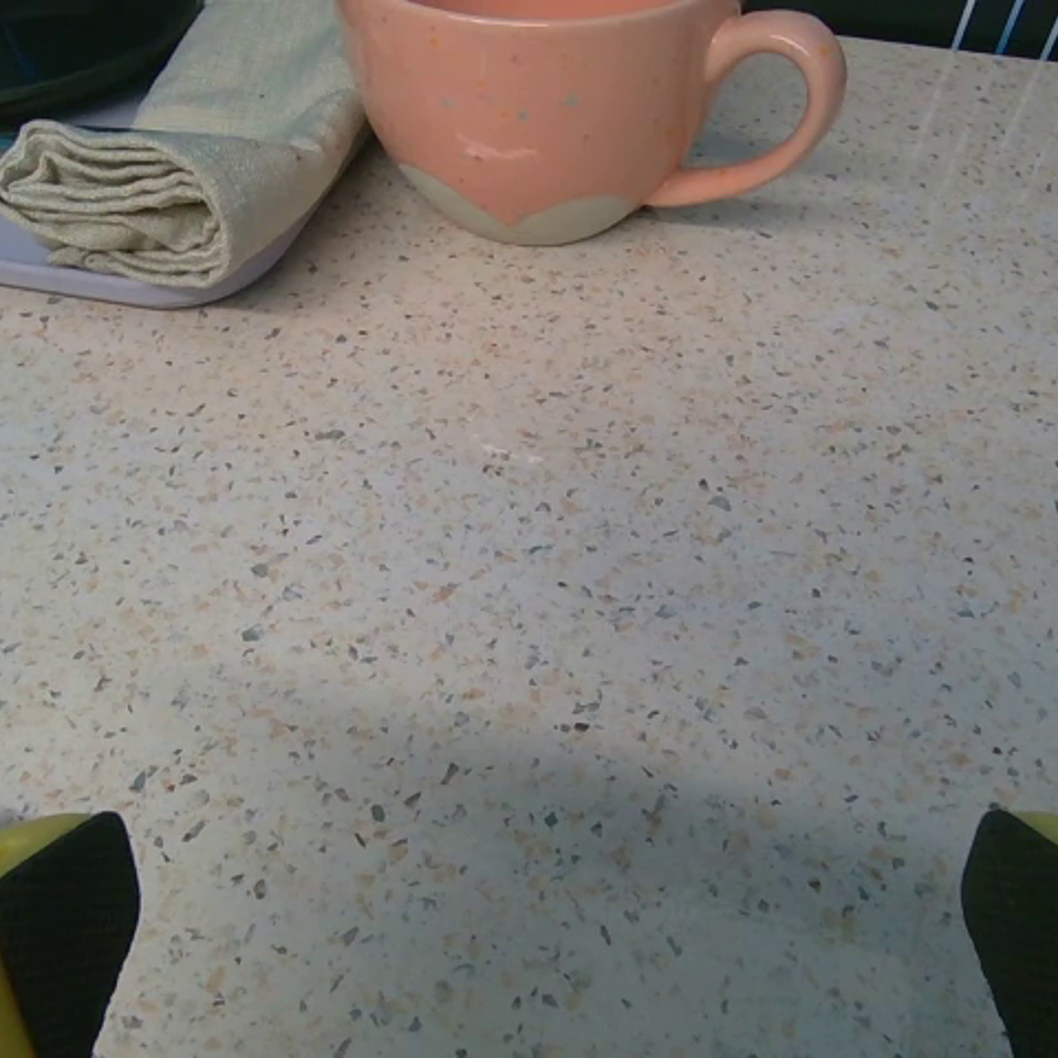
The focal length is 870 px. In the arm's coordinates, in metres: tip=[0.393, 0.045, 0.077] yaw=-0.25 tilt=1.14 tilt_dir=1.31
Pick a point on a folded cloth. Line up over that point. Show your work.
Folded cloth: at (159, 177)
Going straight down, the gripper lands at: (539, 994)
Offset right in the image ≈ -0.096 m
Offset up in the image ≈ 0.175 m
Image right, in the arm's axes = (cos(yaw), sin(yaw)) = (cos(-0.25), sin(-0.25)) = (0.969, -0.247)
Image up, in the arm's axes = (-sin(yaw), cos(yaw)) = (0.247, 0.969)
Move = offset right × image right + offset up × image up = -0.096 × (0.969, -0.247) + 0.175 × (0.247, 0.969) = (-0.050, 0.193) m
Target = tip + move = (0.393, 0.045) + (-0.050, 0.193) = (0.343, 0.238) m
Length of the move = √((-0.050)² + 0.193²) = 0.199 m
Lined up to begin with (within 0.02 m)? 0.199 ≥ 0.02, so no
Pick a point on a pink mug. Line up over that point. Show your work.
Pink mug: at (545, 109)
Going straight down, the gripper lands at: (539, 994)
Offset right in the image ≈ 0.001 m
Offset up in the image ≈ 0.189 m
Image right, in the arm's axes = (cos(yaw), sin(yaw)) = (cos(-0.25), sin(-0.25)) = (0.969, -0.247)
Image up, in the arm's axes = (-sin(yaw), cos(yaw)) = (0.247, 0.969)
Move = offset right × image right + offset up × image up = 0.001 × (0.969, -0.247) + 0.189 × (0.247, 0.969) = (0.048, 0.183) m
Target = tip + move = (0.393, 0.045) + (0.048, 0.183) = (0.441, 0.228) m
Length of the move = √(0.048² + 0.183²) = 0.189 m
Lined up to begin with (within 0.02 m)? 0.189 ≥ 0.02, so no
